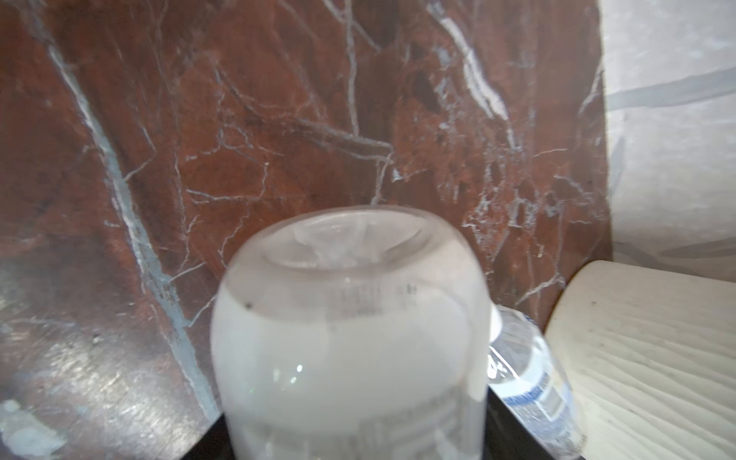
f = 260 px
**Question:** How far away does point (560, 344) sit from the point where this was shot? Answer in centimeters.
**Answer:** 28.1

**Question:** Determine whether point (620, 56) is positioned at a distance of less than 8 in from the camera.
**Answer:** No.

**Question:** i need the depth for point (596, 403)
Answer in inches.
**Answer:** 9.8

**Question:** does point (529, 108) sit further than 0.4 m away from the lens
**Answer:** No.

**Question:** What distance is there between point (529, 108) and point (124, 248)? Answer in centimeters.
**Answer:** 27.8

